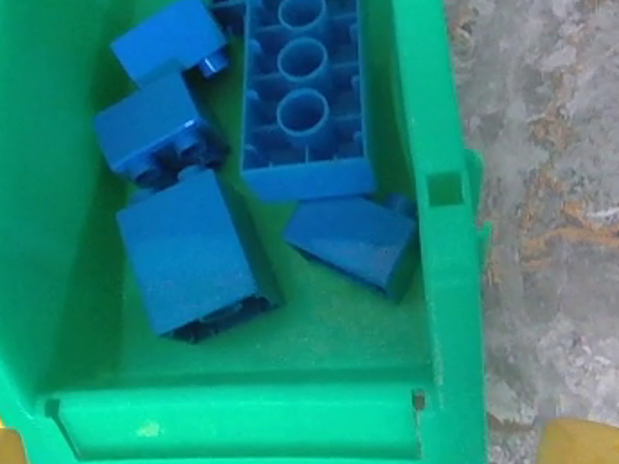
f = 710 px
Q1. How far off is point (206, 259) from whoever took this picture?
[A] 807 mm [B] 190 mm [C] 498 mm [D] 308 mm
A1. B

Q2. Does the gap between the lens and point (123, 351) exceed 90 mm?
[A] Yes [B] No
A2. A

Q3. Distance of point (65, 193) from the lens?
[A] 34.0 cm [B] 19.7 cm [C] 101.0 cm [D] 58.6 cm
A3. B

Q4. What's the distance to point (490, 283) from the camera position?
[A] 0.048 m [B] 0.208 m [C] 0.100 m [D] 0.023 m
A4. B

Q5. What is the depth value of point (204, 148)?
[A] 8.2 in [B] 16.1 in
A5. A

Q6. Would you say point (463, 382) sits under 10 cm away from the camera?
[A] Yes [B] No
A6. B

